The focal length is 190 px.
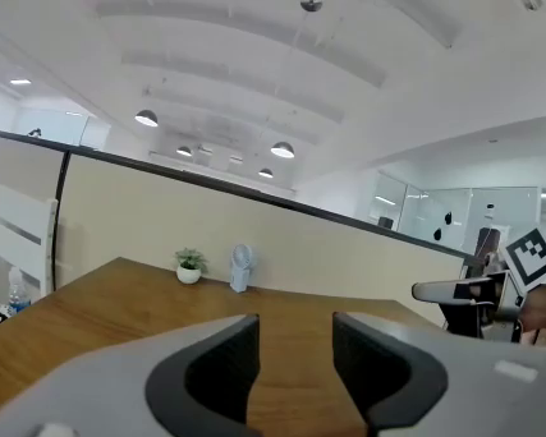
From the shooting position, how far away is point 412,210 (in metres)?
3.580

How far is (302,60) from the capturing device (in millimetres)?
2754

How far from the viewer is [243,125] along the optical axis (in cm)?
477.4

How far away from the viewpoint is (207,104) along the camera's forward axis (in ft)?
13.793

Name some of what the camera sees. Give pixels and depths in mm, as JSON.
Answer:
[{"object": "plant", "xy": [189, 263], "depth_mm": 478}, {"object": "fan", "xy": [241, 266], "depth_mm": 509}]

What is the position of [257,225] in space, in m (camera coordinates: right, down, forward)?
(-0.044, 0.020, 0.556)

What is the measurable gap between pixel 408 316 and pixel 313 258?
15.41 inches

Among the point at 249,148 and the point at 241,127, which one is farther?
the point at 249,148

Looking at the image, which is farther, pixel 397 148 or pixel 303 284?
pixel 397 148

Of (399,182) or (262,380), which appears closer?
(262,380)

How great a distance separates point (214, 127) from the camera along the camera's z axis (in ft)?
16.530

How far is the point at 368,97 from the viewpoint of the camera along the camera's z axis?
307.8 cm

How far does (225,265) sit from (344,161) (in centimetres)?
381.7

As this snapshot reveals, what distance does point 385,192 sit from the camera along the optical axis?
3527 mm

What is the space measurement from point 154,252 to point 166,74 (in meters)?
4.714

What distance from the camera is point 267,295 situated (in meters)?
0.517

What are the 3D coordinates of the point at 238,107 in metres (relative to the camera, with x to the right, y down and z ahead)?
(-0.875, -2.617, 4.283)

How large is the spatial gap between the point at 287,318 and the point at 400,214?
4173 millimetres
